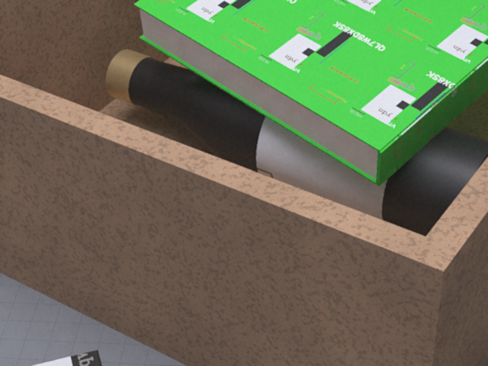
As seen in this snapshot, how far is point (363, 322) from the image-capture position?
0.401m

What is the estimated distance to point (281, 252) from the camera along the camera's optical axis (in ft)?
1.329

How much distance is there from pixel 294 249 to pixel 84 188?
0.109 metres

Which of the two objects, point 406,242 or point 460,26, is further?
point 460,26

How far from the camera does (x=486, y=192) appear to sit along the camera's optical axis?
1.293 feet

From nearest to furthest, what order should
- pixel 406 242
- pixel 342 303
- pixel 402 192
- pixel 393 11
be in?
pixel 406 242, pixel 342 303, pixel 402 192, pixel 393 11

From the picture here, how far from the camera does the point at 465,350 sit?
16.94 inches

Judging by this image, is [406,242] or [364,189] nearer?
[406,242]

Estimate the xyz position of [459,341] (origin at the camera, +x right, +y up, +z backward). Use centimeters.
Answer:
(8.6, -6.3, -41.6)

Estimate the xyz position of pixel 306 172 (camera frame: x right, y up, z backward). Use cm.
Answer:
(3.3, 0.5, -54.1)

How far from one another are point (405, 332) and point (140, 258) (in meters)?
0.130

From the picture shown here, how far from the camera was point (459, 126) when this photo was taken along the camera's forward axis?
0.627m

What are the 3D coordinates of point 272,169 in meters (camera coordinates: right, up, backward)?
(0.015, 0.007, -0.555)

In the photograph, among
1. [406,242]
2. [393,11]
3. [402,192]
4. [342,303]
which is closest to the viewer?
[406,242]

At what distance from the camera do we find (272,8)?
0.556 metres

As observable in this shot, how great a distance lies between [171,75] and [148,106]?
0.082 ft

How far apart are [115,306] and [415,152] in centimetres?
16.3

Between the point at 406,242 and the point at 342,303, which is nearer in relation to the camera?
the point at 406,242

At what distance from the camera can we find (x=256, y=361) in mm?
456

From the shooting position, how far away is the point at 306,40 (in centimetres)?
53.6

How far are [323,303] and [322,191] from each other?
0.464 ft

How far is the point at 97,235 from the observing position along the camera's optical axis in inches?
18.61

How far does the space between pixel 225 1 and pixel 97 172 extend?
15.8cm
